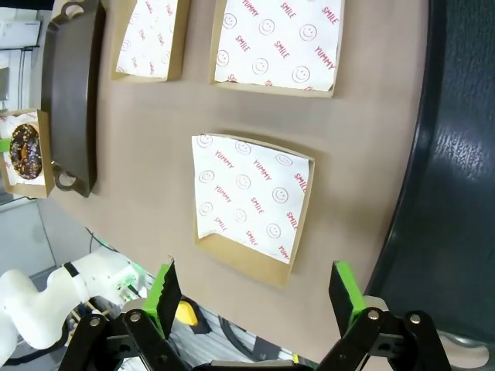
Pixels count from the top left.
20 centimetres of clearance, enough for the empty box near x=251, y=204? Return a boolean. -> true
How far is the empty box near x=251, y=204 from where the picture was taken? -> ~32.0 centimetres
